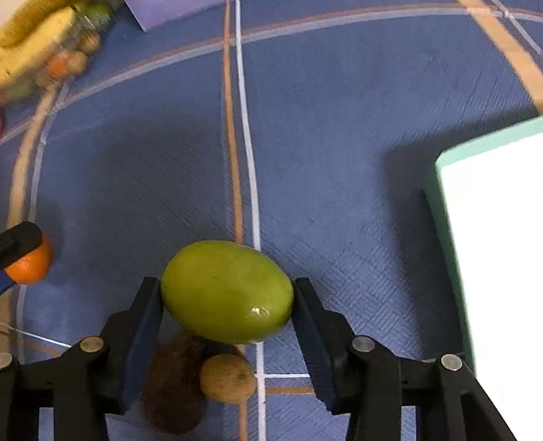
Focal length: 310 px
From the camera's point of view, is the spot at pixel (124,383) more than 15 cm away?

no

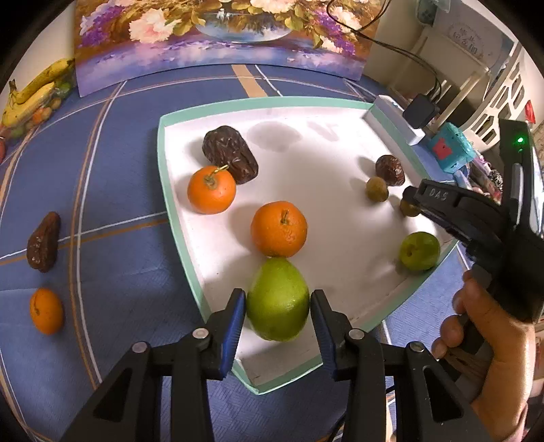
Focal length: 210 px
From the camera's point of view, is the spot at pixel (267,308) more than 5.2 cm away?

yes

